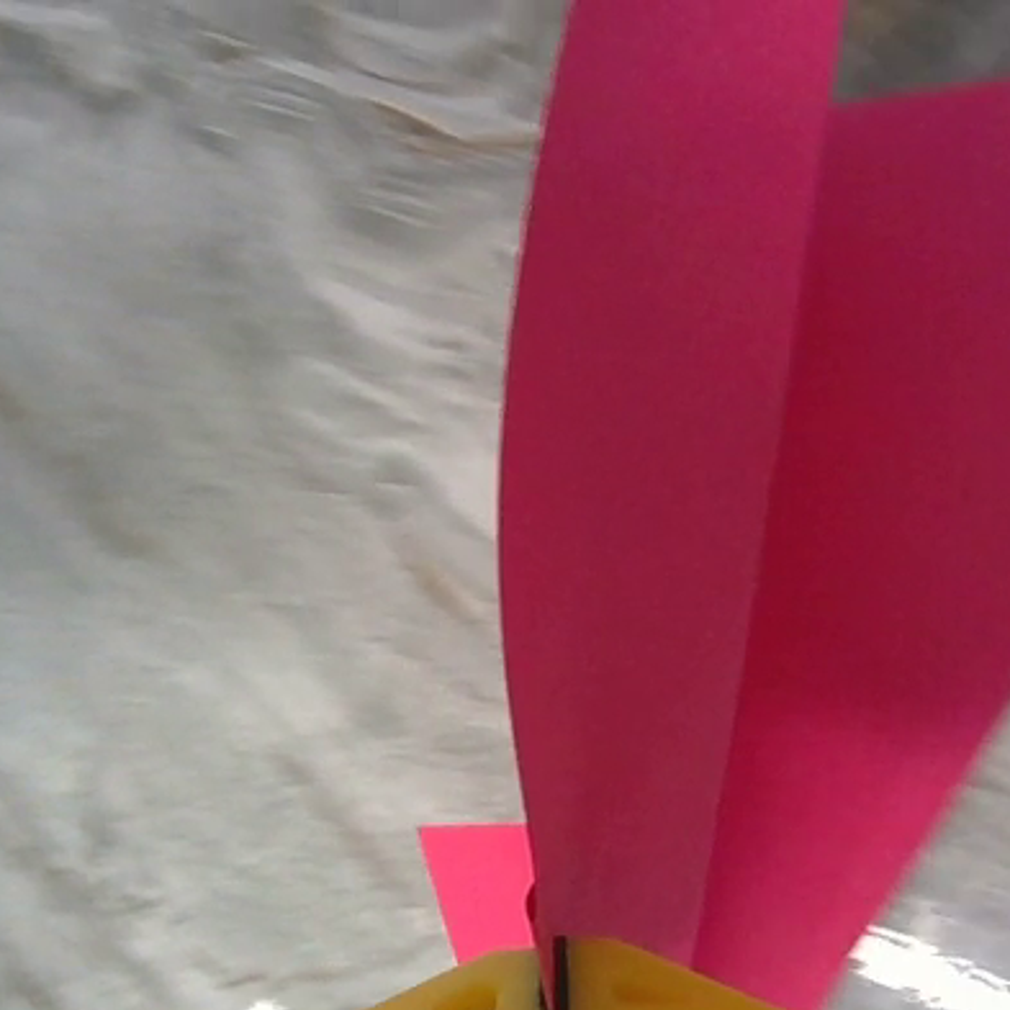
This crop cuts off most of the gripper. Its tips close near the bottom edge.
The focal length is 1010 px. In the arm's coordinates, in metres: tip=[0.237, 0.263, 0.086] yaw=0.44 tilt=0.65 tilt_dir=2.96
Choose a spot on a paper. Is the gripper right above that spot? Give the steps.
Paper: pixel (833, 438)
Spot straight below the gripper: (797, 813)
Error right in the picture ≈ 0.006 m
Error up in the picture ≈ 0.056 m
Picture right, in the arm's axes = (cos(yaw), sin(yaw)) = (cos(0.44), sin(0.44)) = (0.905, 0.426)
Picture up, in the arm's axes = (-sin(yaw), cos(yaw)) = (-0.426, 0.905)
Move = error right * picture right + error up * picture up = 0.006 * (0.905, 0.426) + 0.056 * (-0.426, 0.905) = (-0.018, 0.053) m
Target = tip + move = (0.237, 0.263) + (-0.018, 0.053) = (0.219, 0.316) m
Length of the move = sqrt((-0.018)^2 + 0.053^2) = 0.056 m
Lined up (within 0.02 m)? 0.056 >= 0.02, so no
